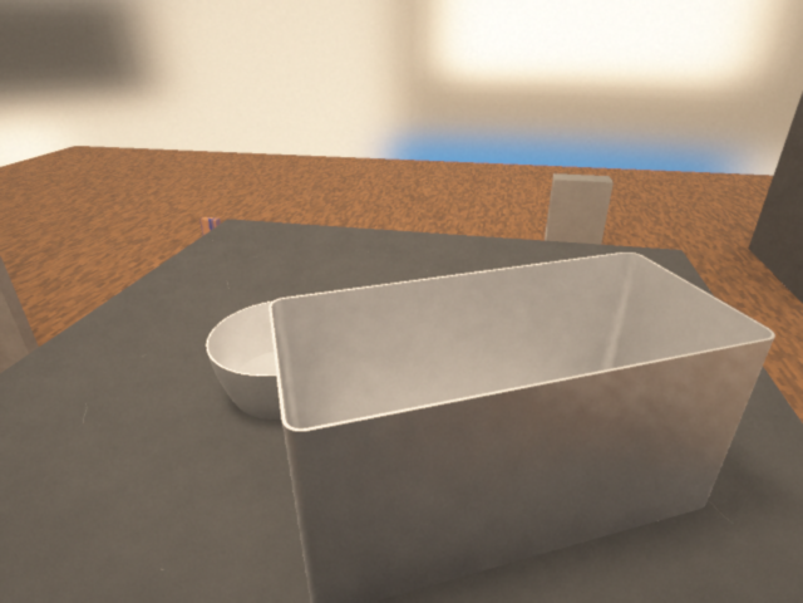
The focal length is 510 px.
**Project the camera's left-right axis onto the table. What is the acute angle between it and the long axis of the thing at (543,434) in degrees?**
Approximately 16 degrees.

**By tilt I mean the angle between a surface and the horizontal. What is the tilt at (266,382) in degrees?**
Approximately 86 degrees.

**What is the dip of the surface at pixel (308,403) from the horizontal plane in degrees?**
Approximately 90 degrees.

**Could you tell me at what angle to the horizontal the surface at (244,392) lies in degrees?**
Approximately 79 degrees.

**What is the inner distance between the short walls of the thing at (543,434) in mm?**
Approximately 373 millimetres.

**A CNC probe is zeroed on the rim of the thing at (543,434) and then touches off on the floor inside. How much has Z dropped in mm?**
Approximately 187 millimetres.

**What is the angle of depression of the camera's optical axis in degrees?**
Approximately 29 degrees.

